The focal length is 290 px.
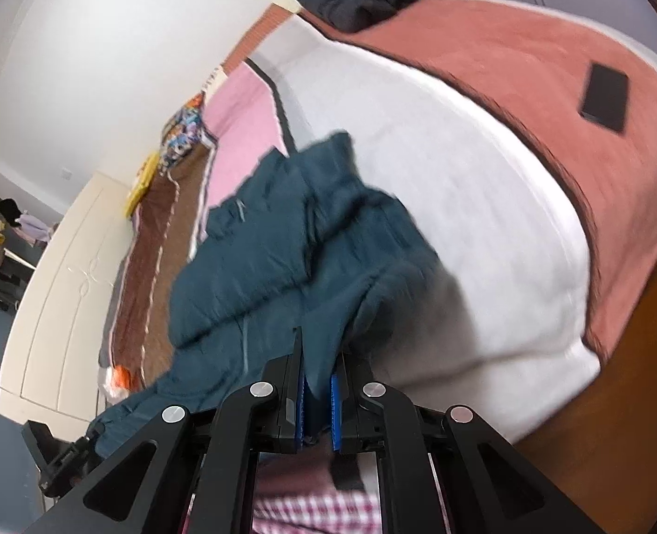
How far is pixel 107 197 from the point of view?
1.492m

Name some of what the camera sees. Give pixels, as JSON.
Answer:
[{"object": "cream headboard", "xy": [63, 294]}, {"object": "phone-like black slab", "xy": [604, 97]}]

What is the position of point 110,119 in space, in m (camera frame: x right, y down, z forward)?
(-1.399, -0.968, 1.248)

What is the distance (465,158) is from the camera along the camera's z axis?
0.331 m

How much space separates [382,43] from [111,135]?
5.792 ft

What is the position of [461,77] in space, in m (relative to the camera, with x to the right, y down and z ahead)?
(0.243, -0.340, 0.386)

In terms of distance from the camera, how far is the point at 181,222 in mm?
997

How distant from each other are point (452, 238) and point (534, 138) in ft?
0.633

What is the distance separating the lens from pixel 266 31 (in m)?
1.029

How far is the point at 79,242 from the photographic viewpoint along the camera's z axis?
3.989ft

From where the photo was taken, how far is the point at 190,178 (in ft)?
3.960

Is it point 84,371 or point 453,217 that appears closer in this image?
point 453,217

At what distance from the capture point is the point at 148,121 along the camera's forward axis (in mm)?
1372

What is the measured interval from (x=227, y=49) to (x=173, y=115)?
0.539 m

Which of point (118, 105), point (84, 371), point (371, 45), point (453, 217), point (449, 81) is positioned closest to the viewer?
point (453, 217)

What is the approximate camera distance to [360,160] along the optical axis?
0.461m

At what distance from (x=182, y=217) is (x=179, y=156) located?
18.77 inches
